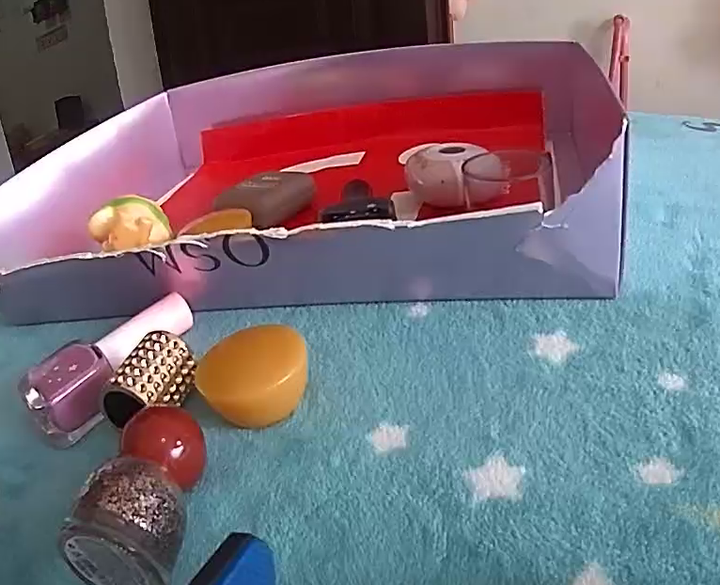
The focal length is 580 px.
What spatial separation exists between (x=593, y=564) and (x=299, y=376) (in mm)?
98

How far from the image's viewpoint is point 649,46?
107.3cm

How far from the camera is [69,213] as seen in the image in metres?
0.330

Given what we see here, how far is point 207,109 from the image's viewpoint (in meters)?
0.421

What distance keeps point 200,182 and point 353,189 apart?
158 millimetres

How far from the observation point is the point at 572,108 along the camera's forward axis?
1.142 ft

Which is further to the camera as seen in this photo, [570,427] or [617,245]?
[617,245]

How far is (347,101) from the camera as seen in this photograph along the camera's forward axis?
0.390 m

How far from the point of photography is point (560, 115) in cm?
35.4

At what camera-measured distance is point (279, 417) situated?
0.560 ft

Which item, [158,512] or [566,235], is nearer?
[158,512]

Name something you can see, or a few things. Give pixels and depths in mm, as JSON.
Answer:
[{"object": "lilac box", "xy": [358, 279], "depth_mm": 209}, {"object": "orange soap", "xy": [252, 362], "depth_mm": 174}, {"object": "pink nail polish bottle", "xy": [71, 383], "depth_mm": 185}, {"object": "red round cap", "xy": [164, 444], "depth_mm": 145}, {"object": "gold studded cap", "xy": [153, 373], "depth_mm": 175}]

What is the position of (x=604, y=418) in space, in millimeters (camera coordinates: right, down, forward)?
(67, 34, 145)

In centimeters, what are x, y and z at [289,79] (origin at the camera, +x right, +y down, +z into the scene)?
(-5.7, -15.2, 39.4)

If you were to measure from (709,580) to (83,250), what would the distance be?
0.363 m

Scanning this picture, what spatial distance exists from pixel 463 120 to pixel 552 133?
5.9 centimetres

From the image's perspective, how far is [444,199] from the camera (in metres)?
0.266

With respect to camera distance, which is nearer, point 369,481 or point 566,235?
point 369,481
